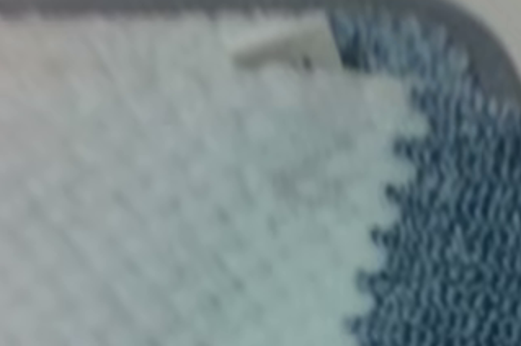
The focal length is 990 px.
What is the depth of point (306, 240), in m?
0.179
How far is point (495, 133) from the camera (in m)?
0.175
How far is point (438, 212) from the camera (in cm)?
17.6
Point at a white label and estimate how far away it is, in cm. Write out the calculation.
Location: (302, 43)
Edges: (236, 42), (333, 42)
Size in the image = 333 - 236 = 97 px
Actual size ≈ 1.9 cm
Distance = focal length * actual size / size in the image = 990 * 1.9 / 97 = 19.4 cm
